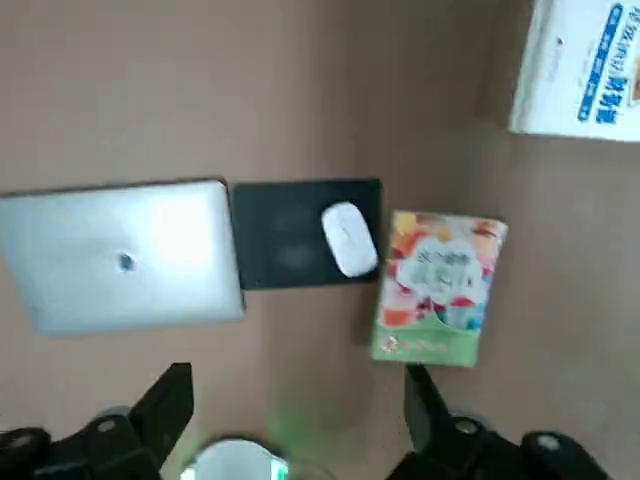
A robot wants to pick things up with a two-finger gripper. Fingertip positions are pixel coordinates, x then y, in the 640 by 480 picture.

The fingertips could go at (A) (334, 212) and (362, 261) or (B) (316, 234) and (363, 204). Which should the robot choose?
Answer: B

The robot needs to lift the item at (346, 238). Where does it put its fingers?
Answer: [[324, 248], [373, 228]]

